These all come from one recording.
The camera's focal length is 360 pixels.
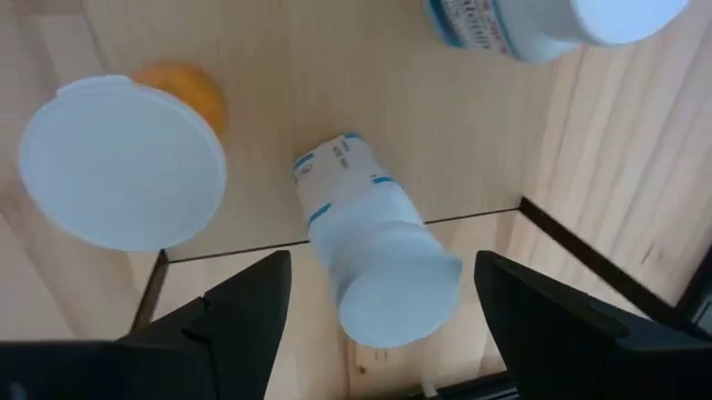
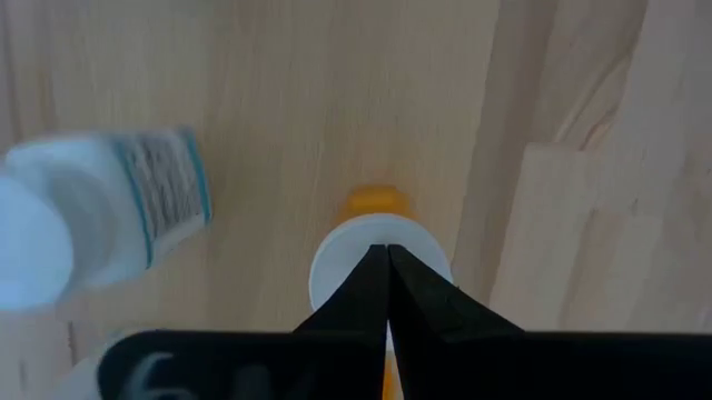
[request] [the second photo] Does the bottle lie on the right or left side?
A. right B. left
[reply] B
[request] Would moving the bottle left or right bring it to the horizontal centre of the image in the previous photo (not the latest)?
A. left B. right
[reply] A
